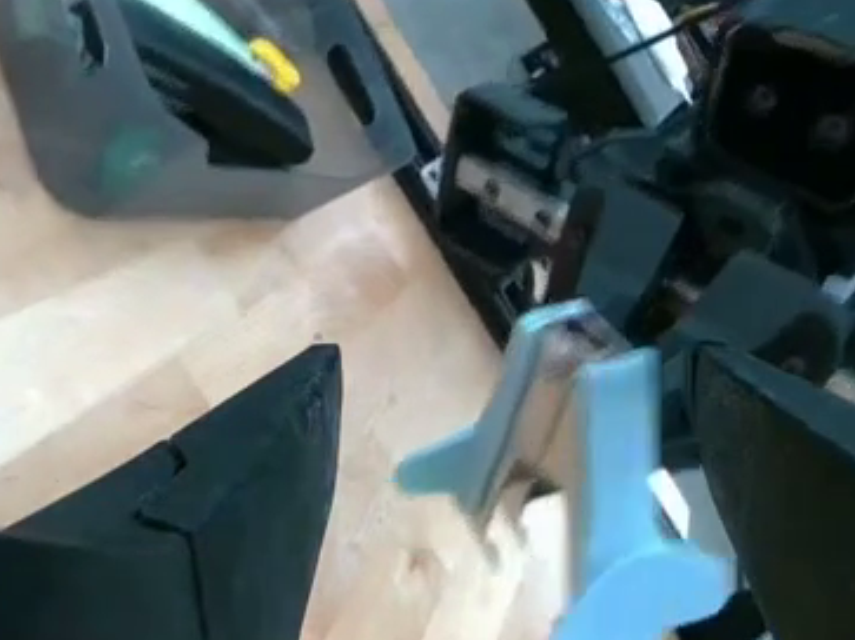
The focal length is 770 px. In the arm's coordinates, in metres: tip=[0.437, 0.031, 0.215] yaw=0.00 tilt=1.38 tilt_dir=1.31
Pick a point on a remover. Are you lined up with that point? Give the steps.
Remover: at (590, 441)
Spot straight below the gripper: left of the picture
Gap right in the picture: about 0.014 m
Gap up in the picture: about -0.005 m
Picture right, in the arm's axes = (cos(yaw), sin(yaw)) = (cos(0.00), sin(0.00)) = (1.000, 0.000)
Picture up, in the arm's axes = (-sin(yaw), cos(yaw)) = (0.000, 1.000)
Move = gap right * picture right + gap up * picture up = 0.014 * (1.000, 0.000) + (-0.005) * (0.000, 1.000) = (0.014, -0.005) m
Goal = tip + move = (0.437, 0.031) + (0.014, -0.005) = (0.451, 0.026) m
Length of the move = sqrt(0.014^2 + (-0.005)^2) = 0.015 m
Lined up (within 0.02 m)? 0.015 < 0.02, so yes
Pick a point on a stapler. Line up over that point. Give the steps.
Stapler: at (189, 41)
Spot straight below the gripper: left of the picture
Gap right in the picture: about -0.024 m (measured parallel to the ground, though from here the point appears right of the landing spot)
Gap up in the picture: about 0.264 m
Picture right, in the arm's axes = (cos(yaw), sin(yaw)) = (cos(0.00), sin(0.00)) = (1.000, 0.000)
Picture up, in the arm's axes = (-sin(yaw), cos(yaw)) = (0.000, 1.000)
Move = gap right * picture right + gap up * picture up = -0.024 * (1.000, 0.000) + 0.264 * (0.000, 1.000) = (-0.024, 0.264) m
Goal = tip + move = (0.437, 0.031) + (-0.024, 0.264) = (0.413, 0.295) m
Length of the move = sqrt((-0.024)^2 + 0.264^2) = 0.265 m
Lined up before moving (within 0.02 m)? 0.265 >= 0.02, so no
